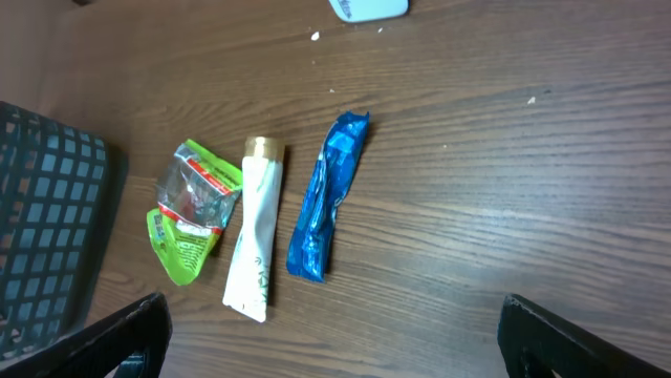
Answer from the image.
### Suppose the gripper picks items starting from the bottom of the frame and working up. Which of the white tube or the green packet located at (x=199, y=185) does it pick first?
the white tube

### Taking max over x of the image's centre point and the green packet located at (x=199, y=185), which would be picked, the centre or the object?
the centre

